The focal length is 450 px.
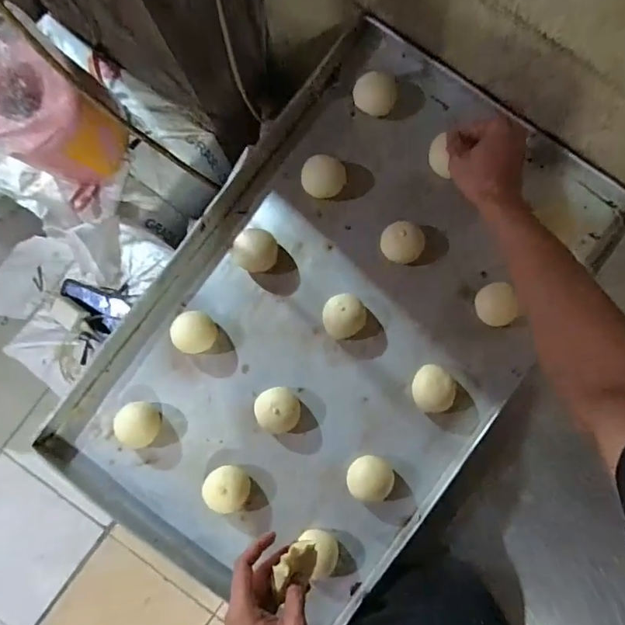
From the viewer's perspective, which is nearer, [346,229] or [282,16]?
[346,229]

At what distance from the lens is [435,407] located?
0.541 metres

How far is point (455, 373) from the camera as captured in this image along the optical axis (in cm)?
56.2

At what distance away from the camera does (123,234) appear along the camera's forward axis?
2.670 ft

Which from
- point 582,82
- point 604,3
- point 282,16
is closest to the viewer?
point 604,3

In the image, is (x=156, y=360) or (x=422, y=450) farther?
(x=156, y=360)

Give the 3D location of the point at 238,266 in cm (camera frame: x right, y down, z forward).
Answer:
(-9.3, -5.6, 59.8)

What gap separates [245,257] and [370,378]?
0.736 ft

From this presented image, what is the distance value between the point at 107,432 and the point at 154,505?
11.5 cm

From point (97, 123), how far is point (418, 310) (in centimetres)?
63.9

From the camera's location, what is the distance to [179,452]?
58.6 cm

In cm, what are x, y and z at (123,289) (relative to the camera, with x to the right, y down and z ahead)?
(-31.0, -3.3, 78.4)

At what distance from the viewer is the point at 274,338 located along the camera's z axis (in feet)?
1.949

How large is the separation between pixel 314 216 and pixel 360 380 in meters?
0.225

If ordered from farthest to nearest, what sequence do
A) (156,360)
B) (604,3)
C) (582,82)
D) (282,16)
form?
(282,16) → (156,360) → (582,82) → (604,3)

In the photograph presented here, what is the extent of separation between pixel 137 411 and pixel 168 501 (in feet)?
0.411

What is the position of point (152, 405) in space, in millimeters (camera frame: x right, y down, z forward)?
(-202, 121, 585)

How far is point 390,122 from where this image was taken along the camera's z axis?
25.57 inches

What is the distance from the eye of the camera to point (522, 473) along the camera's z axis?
0.545 meters

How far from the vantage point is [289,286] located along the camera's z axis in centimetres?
60.2

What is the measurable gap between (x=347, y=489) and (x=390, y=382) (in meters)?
0.148

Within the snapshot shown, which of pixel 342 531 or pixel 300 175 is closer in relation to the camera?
pixel 342 531

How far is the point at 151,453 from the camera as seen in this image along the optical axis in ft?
1.910
